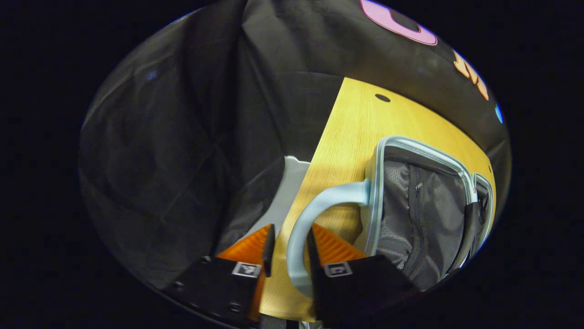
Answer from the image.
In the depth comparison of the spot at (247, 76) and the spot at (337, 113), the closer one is the spot at (337, 113).
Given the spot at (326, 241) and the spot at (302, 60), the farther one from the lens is the spot at (302, 60).
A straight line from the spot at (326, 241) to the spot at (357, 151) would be 0.188 meters long.
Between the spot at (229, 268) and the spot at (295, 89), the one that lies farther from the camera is the spot at (295, 89).
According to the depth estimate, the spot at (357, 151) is 0.236 meters from the camera.
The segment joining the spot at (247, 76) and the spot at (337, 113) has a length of 0.416 meters.
